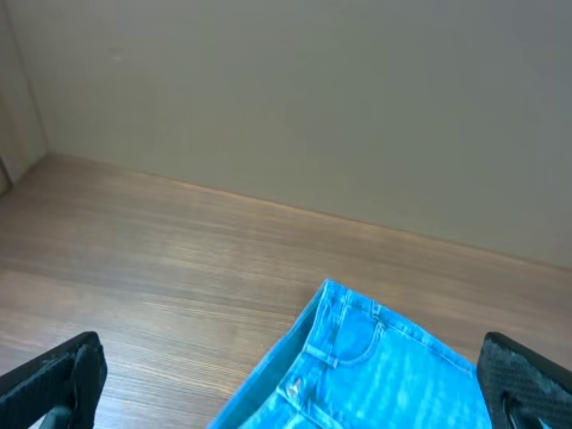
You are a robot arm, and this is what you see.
* **the surface at (478, 89) distance from viewpoint:** 53.4 cm
* **the surface at (62, 28) distance from viewpoint:** 58.9 cm
* **the surface at (24, 137) distance from viewpoint:** 71.2 cm
